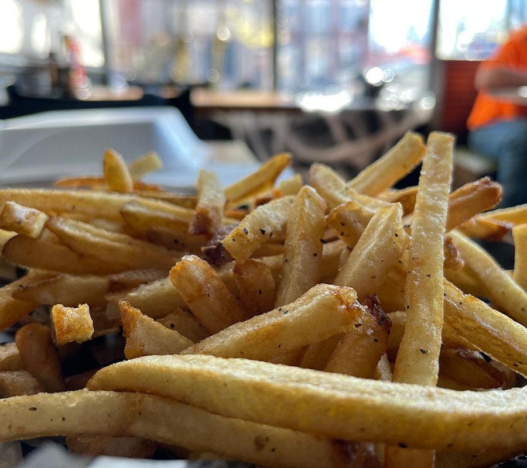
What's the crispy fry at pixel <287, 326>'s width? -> 1.1 centimeters
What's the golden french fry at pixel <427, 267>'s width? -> 0.8 centimeters
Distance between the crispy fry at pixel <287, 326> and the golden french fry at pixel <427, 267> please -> 4.3 centimeters
